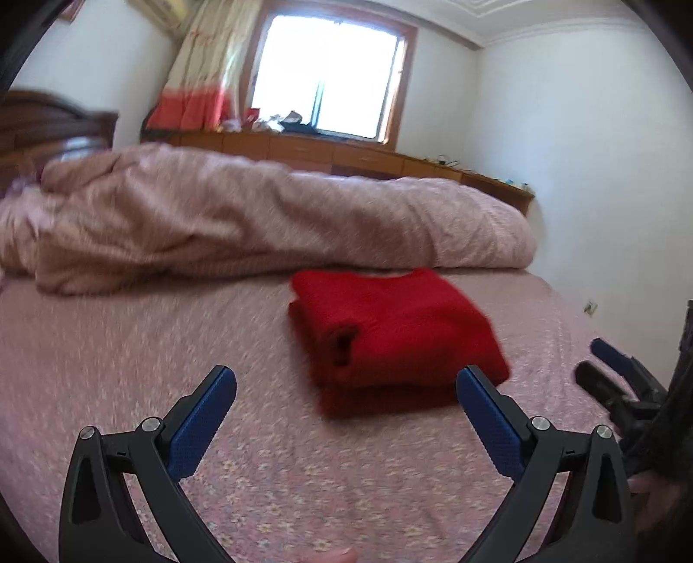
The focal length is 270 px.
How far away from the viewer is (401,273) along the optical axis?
54.1cm

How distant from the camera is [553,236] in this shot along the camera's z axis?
146.6 centimetres

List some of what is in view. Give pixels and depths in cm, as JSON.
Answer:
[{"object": "red knitted garment", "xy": [394, 338], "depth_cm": 23.6}, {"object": "pink flowered bedsheet", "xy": [130, 347], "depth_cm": 24.3}]

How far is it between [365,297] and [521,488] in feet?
0.887

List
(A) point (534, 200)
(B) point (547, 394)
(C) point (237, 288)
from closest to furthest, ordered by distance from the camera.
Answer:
(B) point (547, 394) → (C) point (237, 288) → (A) point (534, 200)

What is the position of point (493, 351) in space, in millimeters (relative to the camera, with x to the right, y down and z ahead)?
(168, 69, 267)

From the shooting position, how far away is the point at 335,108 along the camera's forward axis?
2211 millimetres

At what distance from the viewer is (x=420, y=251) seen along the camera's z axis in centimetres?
53.0

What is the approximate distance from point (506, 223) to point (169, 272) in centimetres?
88.0

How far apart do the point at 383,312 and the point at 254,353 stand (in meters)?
0.156

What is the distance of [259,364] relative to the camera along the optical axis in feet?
0.928

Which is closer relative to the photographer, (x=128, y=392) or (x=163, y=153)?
(x=128, y=392)

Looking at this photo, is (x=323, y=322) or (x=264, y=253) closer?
(x=323, y=322)

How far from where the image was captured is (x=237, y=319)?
335 millimetres

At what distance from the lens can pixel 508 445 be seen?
2.40 inches

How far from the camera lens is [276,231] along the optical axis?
395mm

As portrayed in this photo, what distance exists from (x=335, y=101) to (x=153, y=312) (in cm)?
268.8

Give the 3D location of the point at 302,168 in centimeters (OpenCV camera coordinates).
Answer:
(-35.8, -98.2, 196.4)
